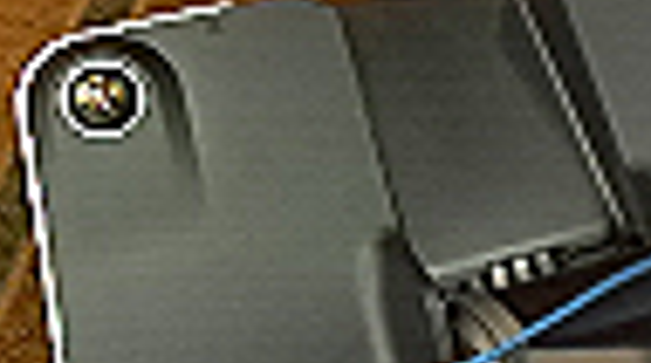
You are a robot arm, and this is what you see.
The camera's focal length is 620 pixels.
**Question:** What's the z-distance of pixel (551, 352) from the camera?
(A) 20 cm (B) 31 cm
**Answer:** (B)

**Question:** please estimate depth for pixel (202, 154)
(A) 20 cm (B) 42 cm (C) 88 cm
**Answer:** (B)

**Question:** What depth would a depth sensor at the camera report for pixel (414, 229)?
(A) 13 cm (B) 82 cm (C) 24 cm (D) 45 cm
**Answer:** (D)

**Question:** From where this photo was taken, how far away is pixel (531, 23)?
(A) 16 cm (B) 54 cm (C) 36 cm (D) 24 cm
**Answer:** (B)

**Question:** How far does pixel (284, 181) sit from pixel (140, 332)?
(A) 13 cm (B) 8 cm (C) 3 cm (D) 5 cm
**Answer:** (A)

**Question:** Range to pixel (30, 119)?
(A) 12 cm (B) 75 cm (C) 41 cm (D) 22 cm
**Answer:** (C)

